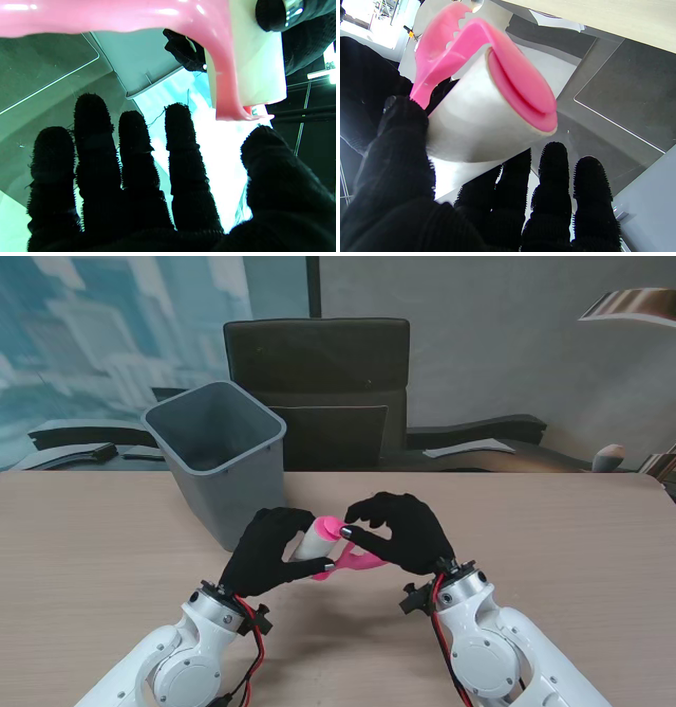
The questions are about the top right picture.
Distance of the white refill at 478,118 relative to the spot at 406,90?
roughly 15.3 centimetres
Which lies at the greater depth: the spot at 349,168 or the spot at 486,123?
the spot at 349,168
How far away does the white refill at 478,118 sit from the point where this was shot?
roughly 7.9 centimetres
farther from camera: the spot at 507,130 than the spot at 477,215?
no
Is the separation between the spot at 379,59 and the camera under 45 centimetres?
yes
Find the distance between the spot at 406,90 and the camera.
roughly 19.4 centimetres
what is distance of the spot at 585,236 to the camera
roughly 9.3 centimetres
